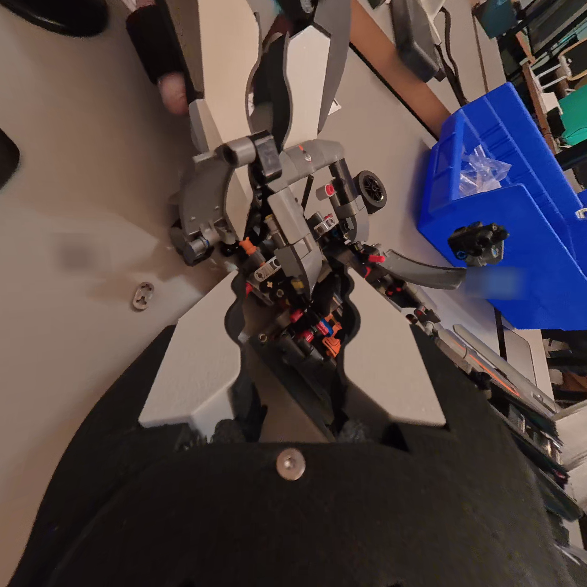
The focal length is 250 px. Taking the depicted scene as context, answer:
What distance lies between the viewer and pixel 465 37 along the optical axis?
1.892 feet

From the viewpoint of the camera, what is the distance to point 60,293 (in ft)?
0.387

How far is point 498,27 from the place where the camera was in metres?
0.755

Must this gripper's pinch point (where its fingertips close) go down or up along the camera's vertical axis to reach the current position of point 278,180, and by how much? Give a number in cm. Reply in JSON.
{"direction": "up", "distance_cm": 3.7}

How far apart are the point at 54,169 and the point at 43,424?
0.408 feet

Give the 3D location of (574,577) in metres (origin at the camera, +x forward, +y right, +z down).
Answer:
(0.154, 0.175, 0.177)

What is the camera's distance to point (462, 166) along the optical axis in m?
0.366

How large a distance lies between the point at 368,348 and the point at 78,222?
0.155 meters

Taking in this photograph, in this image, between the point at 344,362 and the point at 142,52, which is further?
the point at 142,52

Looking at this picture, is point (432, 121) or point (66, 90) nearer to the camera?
point (66, 90)

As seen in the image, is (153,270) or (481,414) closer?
(481,414)

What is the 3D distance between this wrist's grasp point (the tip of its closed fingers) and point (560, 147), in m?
2.504

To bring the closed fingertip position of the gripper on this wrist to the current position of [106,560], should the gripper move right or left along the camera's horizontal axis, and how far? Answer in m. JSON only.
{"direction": "left", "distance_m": 0.029}

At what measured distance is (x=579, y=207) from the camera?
395 millimetres

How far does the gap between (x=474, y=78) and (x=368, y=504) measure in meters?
0.793

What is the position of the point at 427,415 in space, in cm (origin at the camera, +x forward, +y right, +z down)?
(6.2, 3.4, 3.1)

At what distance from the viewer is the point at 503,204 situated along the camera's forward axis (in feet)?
0.775

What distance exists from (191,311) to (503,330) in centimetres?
45.5

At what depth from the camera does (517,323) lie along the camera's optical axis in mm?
381

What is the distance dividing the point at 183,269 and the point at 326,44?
0.140 m

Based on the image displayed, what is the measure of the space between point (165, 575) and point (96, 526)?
15mm

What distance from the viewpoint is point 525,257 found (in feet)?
0.906

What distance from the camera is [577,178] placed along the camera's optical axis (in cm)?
176.3

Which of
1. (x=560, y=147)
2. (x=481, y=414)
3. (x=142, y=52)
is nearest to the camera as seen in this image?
(x=481, y=414)

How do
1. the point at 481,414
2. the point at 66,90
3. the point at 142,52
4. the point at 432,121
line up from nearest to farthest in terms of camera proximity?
the point at 481,414 → the point at 142,52 → the point at 66,90 → the point at 432,121

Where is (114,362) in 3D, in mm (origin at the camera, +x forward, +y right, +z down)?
(123, -89, 34)

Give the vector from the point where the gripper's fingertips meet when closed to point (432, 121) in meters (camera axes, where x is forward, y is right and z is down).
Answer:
(0.241, 0.222, -0.261)
